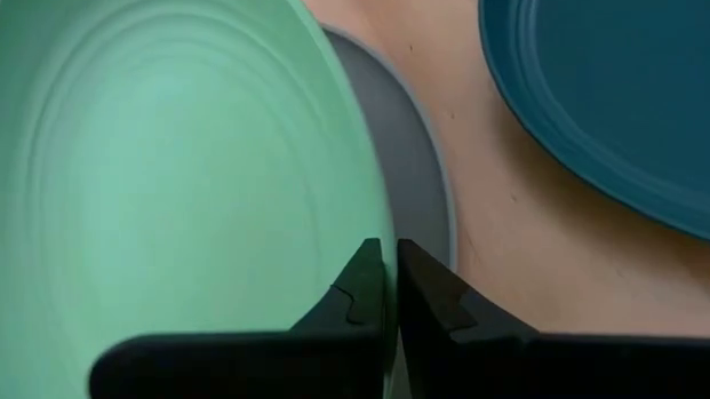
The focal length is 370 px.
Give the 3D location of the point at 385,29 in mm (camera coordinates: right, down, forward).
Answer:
(16, -90, 195)

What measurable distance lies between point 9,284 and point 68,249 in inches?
1.25

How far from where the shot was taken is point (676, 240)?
124 mm

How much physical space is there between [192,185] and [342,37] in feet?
0.38

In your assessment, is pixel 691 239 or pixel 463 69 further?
pixel 463 69

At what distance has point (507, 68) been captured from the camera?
149 millimetres

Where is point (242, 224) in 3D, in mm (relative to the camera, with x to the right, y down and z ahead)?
(-41, 9, 137)

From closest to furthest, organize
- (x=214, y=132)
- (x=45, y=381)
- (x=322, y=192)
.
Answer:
1. (x=322, y=192)
2. (x=214, y=132)
3. (x=45, y=381)

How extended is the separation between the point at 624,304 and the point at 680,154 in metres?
0.06

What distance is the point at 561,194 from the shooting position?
14.1cm

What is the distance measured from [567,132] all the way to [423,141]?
0.185 feet

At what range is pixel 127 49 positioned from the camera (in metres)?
0.15

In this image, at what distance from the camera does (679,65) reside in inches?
5.37

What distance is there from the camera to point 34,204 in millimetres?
173

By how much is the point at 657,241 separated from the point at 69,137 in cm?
24.1

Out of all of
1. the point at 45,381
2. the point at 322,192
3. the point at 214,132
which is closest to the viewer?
the point at 322,192

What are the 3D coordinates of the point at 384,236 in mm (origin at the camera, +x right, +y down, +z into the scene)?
(8, 10, 101)

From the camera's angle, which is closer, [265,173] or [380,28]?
[265,173]

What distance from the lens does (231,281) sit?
14.1 centimetres

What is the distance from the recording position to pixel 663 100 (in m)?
0.14

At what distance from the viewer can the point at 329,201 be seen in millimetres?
118

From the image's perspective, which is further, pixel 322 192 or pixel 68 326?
pixel 68 326

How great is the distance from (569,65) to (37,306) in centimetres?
25.8
